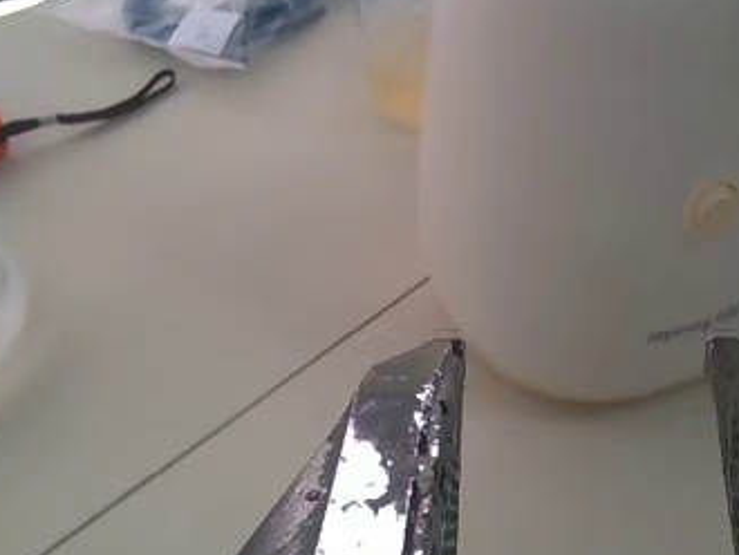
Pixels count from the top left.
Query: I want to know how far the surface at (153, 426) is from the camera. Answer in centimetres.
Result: 33.0 cm
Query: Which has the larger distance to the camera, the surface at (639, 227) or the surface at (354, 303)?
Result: the surface at (354, 303)
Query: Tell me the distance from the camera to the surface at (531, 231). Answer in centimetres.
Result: 27.0 cm
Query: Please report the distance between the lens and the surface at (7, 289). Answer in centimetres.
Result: 39.0 cm
